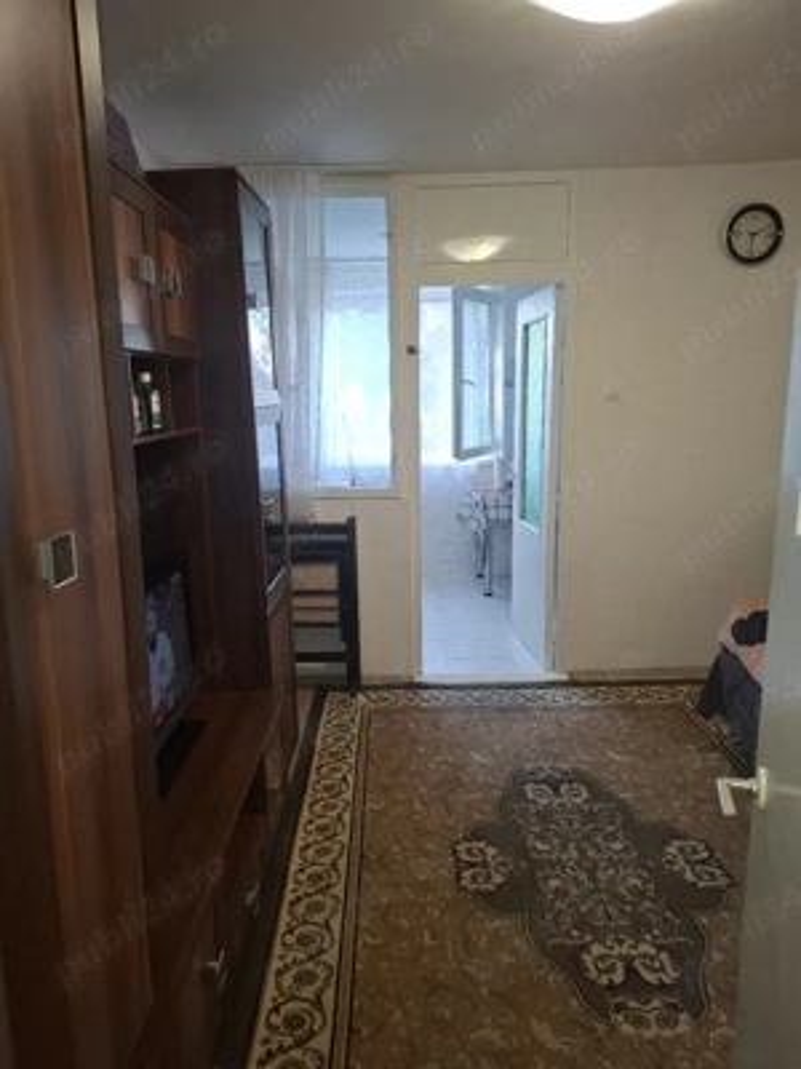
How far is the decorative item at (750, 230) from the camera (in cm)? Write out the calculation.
Opposite edges: (753, 202), (753, 266)
Actual size ≈ 30.2 cm
Apparent size = 266 − 202 = 64 px
Focal length ≈ 710 px
Depth = focal length × actual size ÷ apparent size = 710 × 30.2 ÷ 64 = 335.0 cm
